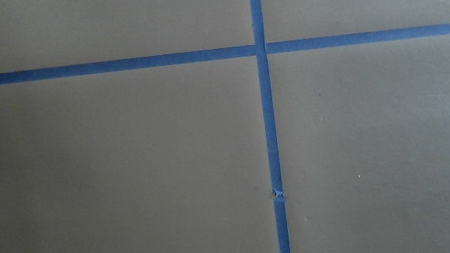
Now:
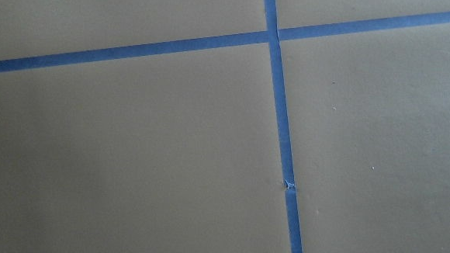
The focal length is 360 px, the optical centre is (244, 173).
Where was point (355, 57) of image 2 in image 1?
[340, 69]
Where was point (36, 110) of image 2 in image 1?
[31, 122]
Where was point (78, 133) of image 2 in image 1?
[72, 143]
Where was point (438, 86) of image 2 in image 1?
[421, 97]
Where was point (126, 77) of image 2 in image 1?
[118, 89]
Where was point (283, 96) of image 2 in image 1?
[271, 107]
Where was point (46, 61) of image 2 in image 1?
[40, 74]
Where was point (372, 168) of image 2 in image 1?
[358, 176]
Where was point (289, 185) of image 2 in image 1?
[278, 193]
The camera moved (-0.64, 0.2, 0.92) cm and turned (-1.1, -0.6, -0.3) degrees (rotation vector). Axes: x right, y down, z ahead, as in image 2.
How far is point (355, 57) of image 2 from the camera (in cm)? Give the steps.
In image 1: (340, 69)
Lens distortion: small
Corrected for the turn = (340, 69) rotated by (1.1, 0.6, 0.3) degrees = (345, 62)
Disparity in x = 345 − 355 = -10 px
Pixels from centre = 345 − 244 = 101 px
Depth = (focal length × move right − pixels from centre × move ahead) / disparity = (360 × (-0.64) − 101 × 0.92) / (-10) = (-230.4 − 92.92) / (-10) = -323.32 / (-10) = 32.3 cm
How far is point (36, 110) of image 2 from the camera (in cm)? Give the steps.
In image 1: (31, 122)
Lens distortion: small
Corrected for the turn = (31, 122) rotated by (1.1, 0.6, 0.3) degrees = (36, 114)
Disparity in y = 114 − 110 = 4 px, too small to triangulate
Depth by eye ≈ 31.9 cm
